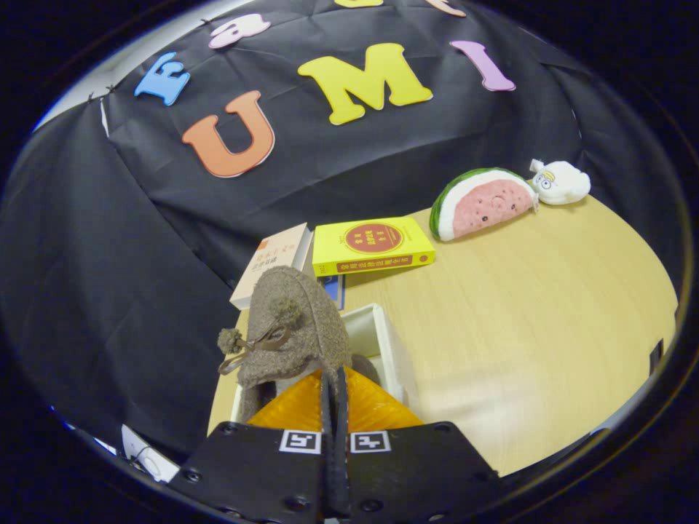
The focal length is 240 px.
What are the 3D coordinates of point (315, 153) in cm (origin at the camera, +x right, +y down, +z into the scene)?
(-10.7, -40.1, 67.8)

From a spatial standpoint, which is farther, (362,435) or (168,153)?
(168,153)

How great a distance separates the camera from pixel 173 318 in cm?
68.2

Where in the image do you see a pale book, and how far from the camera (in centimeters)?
[273, 260], 57.9 centimeters

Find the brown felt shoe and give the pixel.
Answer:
[292,327]

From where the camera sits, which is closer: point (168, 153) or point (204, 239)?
point (168, 153)

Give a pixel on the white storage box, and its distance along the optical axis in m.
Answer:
(380, 337), 0.242 m

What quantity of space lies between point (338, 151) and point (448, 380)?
0.745 metres

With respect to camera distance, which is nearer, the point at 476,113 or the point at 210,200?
the point at 476,113

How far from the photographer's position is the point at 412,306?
1.431 feet

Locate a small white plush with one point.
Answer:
(560, 182)

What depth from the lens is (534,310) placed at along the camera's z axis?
1.011 ft

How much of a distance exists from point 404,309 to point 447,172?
594 mm

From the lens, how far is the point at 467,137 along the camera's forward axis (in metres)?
0.625

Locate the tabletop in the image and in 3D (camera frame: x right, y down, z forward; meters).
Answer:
(526, 335), at (0.290, 0.136, 0.281)

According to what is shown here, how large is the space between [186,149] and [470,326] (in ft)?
3.422

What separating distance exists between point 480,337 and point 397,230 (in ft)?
1.153

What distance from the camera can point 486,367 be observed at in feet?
0.899

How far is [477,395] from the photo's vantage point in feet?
0.791

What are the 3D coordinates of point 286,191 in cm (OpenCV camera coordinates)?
(-21.5, -28.1, 75.4)

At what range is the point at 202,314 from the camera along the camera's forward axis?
810 millimetres

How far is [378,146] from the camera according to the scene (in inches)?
26.17

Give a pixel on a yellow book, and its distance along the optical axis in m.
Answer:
(374, 245), 0.524 m
